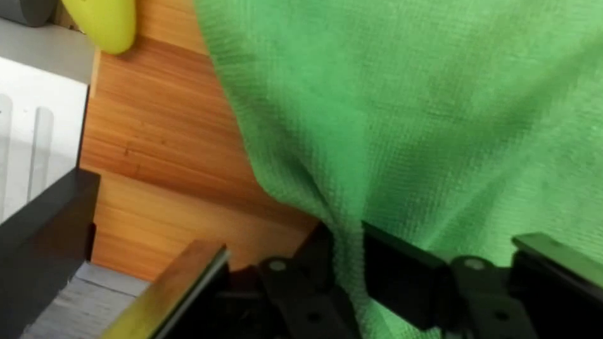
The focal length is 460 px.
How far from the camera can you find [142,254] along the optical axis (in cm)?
19.6

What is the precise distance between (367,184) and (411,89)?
3.6 cm

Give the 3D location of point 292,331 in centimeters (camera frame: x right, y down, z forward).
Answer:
(-0.2, 3.2, 9.1)

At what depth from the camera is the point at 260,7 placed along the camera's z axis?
0.470 feet

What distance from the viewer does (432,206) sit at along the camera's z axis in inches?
6.50

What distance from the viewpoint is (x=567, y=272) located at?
117 millimetres

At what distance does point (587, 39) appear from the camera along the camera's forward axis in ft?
0.528

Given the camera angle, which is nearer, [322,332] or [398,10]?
[322,332]

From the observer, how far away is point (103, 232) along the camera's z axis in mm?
194

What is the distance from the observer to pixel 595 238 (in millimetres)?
176

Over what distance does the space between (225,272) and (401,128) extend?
8.4 centimetres

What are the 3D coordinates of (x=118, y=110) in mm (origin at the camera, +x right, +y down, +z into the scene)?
(-70, -23, 175)

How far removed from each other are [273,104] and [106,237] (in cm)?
10.2

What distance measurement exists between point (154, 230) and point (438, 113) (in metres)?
0.121

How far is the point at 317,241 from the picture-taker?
0.146 meters

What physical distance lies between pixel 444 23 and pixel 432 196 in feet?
0.188

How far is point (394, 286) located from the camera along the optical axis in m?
0.117

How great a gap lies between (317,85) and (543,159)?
85 mm

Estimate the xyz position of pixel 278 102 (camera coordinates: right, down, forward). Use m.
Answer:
(-0.007, -0.021, 0.148)

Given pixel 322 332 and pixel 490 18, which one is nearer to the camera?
pixel 322 332

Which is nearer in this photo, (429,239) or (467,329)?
(467,329)
